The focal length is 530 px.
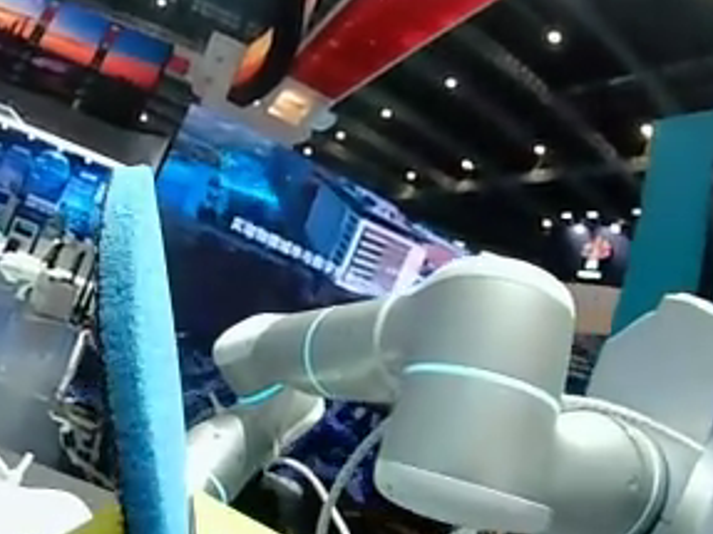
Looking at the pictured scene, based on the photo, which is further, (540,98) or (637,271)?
(540,98)

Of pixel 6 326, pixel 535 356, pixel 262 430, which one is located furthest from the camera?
pixel 6 326

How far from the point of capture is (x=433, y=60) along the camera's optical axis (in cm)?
590.6

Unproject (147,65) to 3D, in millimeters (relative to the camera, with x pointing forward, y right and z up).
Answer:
(6337, -2645, 2780)

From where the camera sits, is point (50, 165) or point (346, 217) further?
point (50, 165)

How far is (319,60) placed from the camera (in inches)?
231.50

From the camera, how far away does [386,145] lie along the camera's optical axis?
7.512m

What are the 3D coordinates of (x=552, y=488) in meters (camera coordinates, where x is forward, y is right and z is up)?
(0.343, 0.153, -0.152)

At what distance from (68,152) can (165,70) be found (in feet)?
5.691

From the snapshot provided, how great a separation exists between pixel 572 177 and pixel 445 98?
210.2 cm

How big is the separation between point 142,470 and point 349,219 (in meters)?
2.432

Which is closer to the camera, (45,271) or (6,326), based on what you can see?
(6,326)

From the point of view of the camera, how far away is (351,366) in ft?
1.511

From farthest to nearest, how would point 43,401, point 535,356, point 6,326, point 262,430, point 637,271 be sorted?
point 6,326 > point 43,401 > point 637,271 > point 262,430 > point 535,356

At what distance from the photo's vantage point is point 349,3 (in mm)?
4784

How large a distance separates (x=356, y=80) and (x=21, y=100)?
4.241 m

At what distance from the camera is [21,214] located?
5.587 m

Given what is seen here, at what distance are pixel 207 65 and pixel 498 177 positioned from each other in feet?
14.480

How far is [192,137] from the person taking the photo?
2.252 meters

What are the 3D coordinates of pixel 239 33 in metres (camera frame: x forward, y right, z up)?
(6.233, -1.335, 3.037)

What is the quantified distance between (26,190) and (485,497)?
687.0 cm

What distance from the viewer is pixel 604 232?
713.0 cm

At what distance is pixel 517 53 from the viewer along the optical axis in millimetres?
5239
